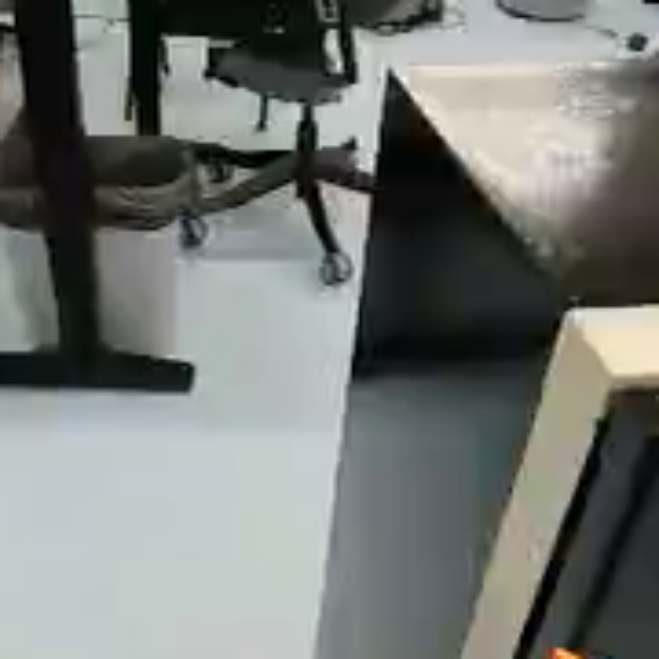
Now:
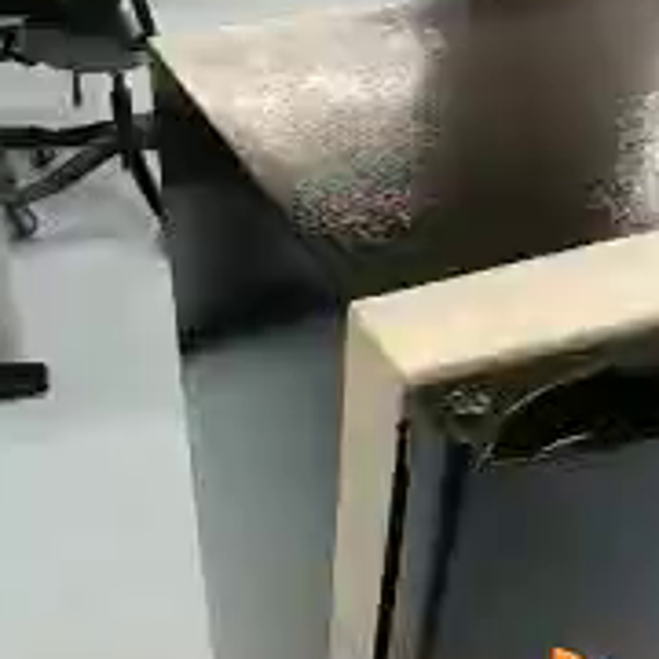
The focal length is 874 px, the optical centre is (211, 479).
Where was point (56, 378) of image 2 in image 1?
[201, 380]
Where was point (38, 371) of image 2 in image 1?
[186, 370]
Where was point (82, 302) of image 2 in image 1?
[238, 313]
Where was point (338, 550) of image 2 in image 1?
[497, 547]
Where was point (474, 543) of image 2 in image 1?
[649, 540]
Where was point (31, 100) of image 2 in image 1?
[219, 120]
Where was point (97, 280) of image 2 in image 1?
[256, 295]
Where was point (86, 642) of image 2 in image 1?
[191, 629]
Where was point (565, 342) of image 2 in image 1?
out of view
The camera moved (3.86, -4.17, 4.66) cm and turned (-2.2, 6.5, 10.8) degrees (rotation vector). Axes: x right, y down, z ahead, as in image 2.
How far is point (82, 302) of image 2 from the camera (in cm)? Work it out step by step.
Match in image 1: (238, 313)
Lens distortion: small
Without the rotation = (238, 313) rotated by (2.2, -6.5, -10.8) degrees = (104, 284)
Disparity in x = 104 - 82 = 22 px
Pixels from centre = 104 - 211 = -107 px
Depth = (focal length * move right - pixels from centre * move ahead) / disparity = (874 * 3.86 - (-107) * 4.66) / 22 = (3373.64 - (-498.62)) / 22 = 3872.26 / 22 = 176.0 cm
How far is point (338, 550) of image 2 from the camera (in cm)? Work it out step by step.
Match in image 1: (497, 547)
Lens distortion: small
Without the rotation = (497, 547) rotated by (2.2, -6.5, -10.8) degrees = (395, 468)
Disparity in y = 468 - 550 = -82 px
Pixels from centre = 468 - 479 = -11 px
Depth = (focal length * move down - pixels from centre * move ahead) / disparity = (874 * (-4.17) - (-11) * 4.66) / (-82) = (-3644.58 - (-51.26)) / (-82) = -3593.32 / (-82) = 43.8 cm
